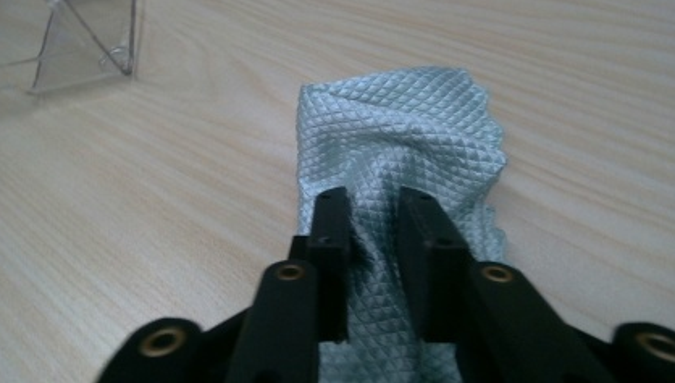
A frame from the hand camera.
In terms of distance from the camera, does the surface at x=112, y=147 exceed the pale blue quilted cloth at x=399, y=143?
A. Yes B. No
=> A. Yes
Work out how far the surface at x=612, y=63 is from the camera's viewpoint.
A. 72 mm B. 147 mm
=> B. 147 mm
What is the distance between the camera and the surface at x=128, y=249?
A. 260 mm B. 126 mm
=> B. 126 mm
Q: distance between the surface at x=532, y=134 and the pale blue quilted cloth at x=399, y=143?
A. 106 mm B. 68 mm
=> B. 68 mm
Please tell me the depth of the surface at x=532, y=134 as seen from the camera.
A. 262 mm B. 134 mm
=> B. 134 mm
